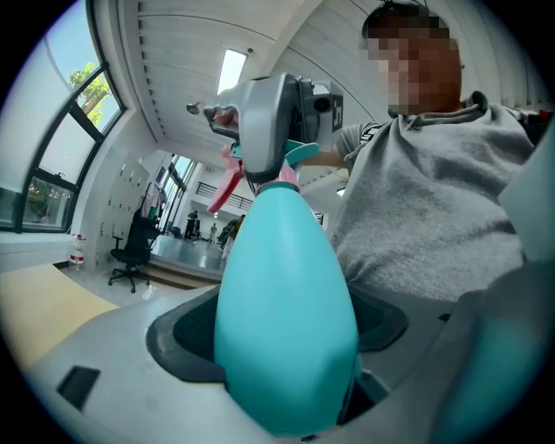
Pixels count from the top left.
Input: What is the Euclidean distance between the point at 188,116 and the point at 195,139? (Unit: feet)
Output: 2.1 ft
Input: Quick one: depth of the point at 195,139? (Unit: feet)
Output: 7.5 ft
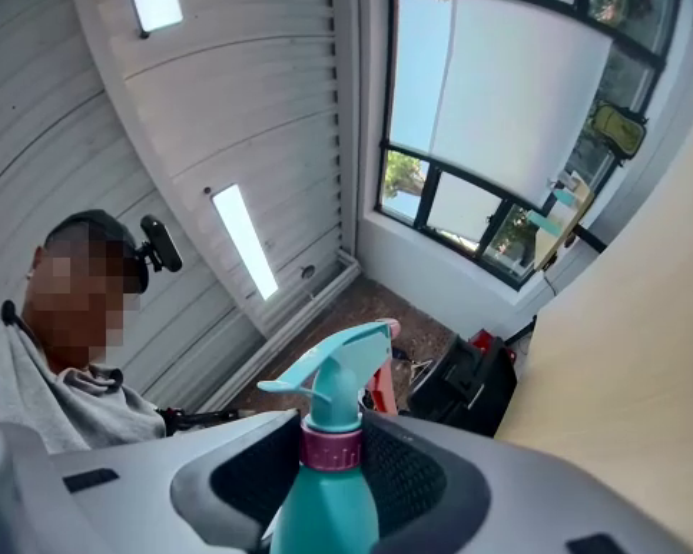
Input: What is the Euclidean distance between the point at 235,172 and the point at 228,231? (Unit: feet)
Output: 1.8 ft
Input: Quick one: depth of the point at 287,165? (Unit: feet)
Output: 6.4 ft
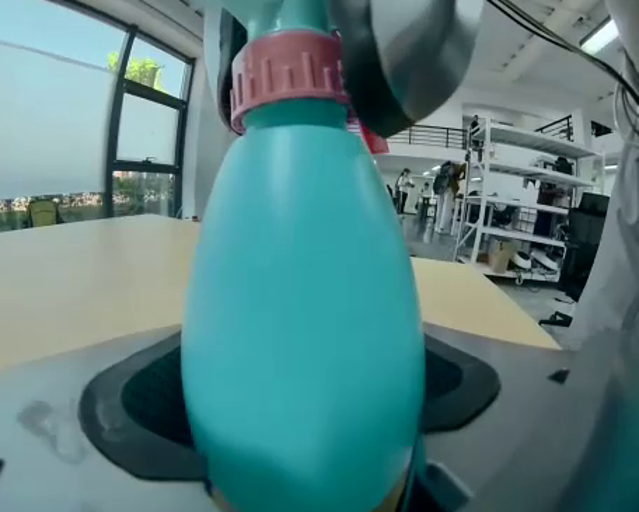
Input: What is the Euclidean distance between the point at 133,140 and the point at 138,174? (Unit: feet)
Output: 1.2 ft
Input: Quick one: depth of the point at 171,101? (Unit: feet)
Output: 5.7 ft
